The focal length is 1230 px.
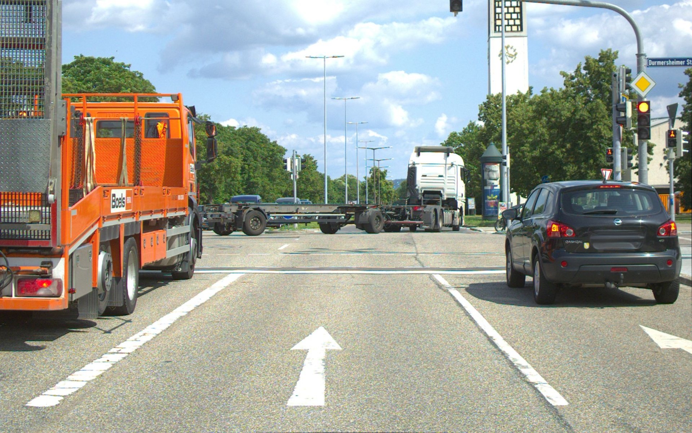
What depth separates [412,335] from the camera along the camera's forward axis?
1284cm

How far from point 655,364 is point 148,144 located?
1088cm

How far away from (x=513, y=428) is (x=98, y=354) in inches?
194

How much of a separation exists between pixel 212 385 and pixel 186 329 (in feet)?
13.2

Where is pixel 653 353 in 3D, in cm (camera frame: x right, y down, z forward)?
(282, 128, 1125)

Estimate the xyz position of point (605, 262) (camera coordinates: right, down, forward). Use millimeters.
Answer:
(3162, 600, 14923)

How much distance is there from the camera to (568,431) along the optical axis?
7674 millimetres

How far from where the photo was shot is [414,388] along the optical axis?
30.7ft

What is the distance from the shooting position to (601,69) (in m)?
71.3

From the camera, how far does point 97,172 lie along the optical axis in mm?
19479

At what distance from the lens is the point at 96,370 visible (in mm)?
10266

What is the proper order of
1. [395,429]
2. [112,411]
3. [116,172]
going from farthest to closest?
[116,172], [112,411], [395,429]

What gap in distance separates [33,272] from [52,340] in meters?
1.37

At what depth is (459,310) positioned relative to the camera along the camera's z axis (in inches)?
591

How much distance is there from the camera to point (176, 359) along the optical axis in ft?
36.0

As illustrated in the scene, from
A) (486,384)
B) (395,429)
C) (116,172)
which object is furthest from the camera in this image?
(116,172)

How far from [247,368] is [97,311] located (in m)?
2.84

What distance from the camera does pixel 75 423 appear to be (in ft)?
26.2

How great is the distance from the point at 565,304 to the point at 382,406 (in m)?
7.75

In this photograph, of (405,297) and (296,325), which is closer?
(296,325)

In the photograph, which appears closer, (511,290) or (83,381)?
(83,381)

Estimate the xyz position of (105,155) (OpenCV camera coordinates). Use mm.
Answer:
(-3754, -882, 19475)

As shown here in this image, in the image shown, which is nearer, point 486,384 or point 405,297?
point 486,384
